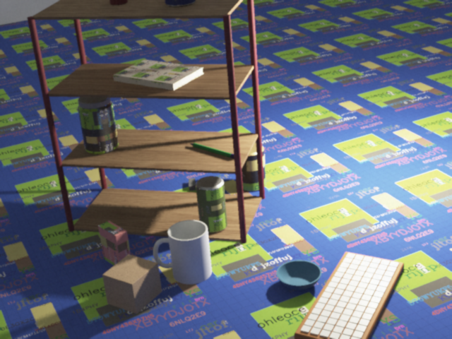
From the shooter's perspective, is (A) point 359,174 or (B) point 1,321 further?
(A) point 359,174

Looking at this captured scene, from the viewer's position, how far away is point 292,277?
159.3 centimetres

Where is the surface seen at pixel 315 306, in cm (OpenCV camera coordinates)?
(17.5, 26.9, 147.4)

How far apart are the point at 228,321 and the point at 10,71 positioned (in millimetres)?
1920

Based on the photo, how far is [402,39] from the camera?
302.4cm

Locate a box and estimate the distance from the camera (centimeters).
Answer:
(114, 242), 165.0 centimeters

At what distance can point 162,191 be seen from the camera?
1.985 m

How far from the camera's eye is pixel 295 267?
160.3 cm

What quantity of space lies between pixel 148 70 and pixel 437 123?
97.3 cm

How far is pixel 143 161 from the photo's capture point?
1.748m

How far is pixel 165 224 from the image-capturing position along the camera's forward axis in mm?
1830

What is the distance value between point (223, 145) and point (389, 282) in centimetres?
51.4

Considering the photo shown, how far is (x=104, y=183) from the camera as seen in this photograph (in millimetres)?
2018

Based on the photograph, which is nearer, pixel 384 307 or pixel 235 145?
pixel 384 307

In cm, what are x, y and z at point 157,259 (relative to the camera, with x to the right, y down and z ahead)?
(-14.6, 19.3, 161.4)

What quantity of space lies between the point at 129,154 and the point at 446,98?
115.7cm

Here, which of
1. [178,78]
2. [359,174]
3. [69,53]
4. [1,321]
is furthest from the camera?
[69,53]

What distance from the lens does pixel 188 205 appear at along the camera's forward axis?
6.248 ft

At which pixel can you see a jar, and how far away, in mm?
(97, 125), 1761 mm
